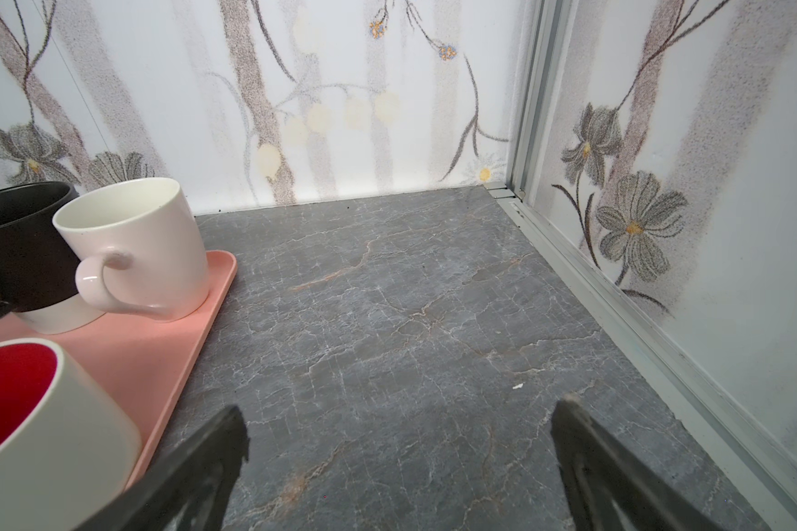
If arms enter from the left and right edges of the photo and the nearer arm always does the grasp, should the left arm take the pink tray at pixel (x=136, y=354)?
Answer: Yes.
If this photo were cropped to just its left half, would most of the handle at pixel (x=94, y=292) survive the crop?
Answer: Yes.
